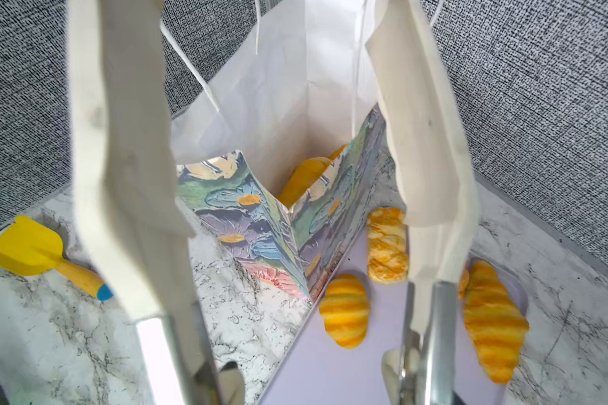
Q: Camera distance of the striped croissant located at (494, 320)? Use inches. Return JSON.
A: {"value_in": 13.8}
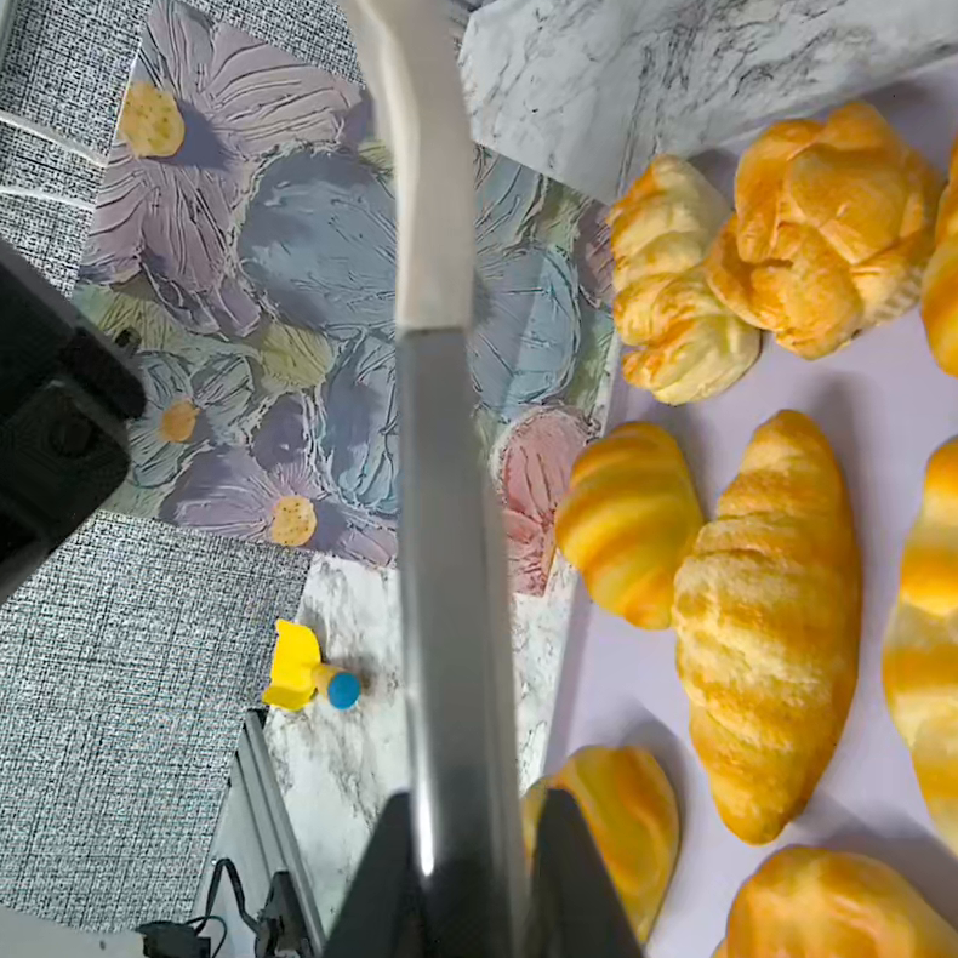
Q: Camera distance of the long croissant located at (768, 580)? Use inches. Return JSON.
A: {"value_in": 10.9}
